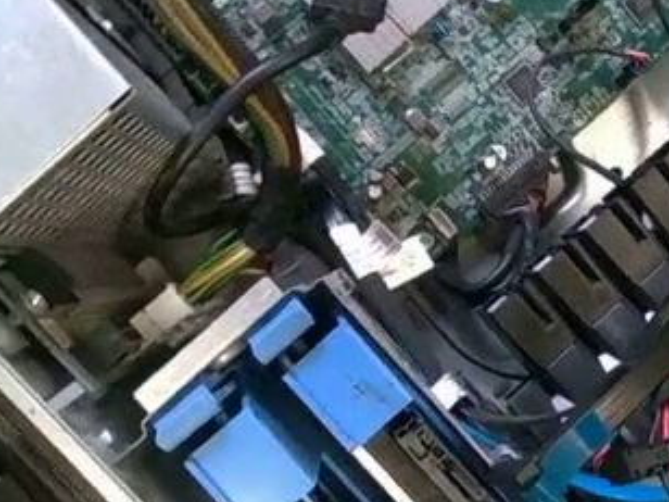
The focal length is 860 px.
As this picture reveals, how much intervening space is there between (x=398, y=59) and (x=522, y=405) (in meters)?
0.151

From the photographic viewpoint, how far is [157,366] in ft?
0.841

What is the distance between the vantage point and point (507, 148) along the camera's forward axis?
35.4 centimetres

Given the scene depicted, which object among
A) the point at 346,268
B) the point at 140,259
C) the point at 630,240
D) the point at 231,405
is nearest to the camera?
the point at 231,405

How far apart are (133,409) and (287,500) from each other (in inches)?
1.90

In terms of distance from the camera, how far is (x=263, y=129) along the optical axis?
0.914 feet

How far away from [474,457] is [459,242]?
0.478 ft

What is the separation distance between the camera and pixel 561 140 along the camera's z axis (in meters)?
0.325

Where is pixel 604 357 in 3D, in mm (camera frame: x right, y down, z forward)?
(88, 35, 271)

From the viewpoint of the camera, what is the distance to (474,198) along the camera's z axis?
13.89 inches

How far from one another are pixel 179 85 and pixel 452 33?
11.5 cm

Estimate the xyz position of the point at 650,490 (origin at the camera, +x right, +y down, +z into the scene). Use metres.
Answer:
(0.096, 0.072, 0.246)

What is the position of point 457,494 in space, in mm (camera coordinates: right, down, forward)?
(32, 64, 218)

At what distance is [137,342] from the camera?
23.9 centimetres

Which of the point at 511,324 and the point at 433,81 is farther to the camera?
the point at 433,81

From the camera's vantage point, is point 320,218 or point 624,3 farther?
point 624,3

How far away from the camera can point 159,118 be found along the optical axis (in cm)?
23.9

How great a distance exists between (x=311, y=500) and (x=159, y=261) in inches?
5.83

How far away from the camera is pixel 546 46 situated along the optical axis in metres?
0.351

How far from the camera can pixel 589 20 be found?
35.4cm

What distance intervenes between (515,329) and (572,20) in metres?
0.143

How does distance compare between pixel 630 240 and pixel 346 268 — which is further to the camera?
pixel 346 268

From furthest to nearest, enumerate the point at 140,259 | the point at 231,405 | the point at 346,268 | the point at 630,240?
the point at 140,259 > the point at 346,268 > the point at 630,240 > the point at 231,405
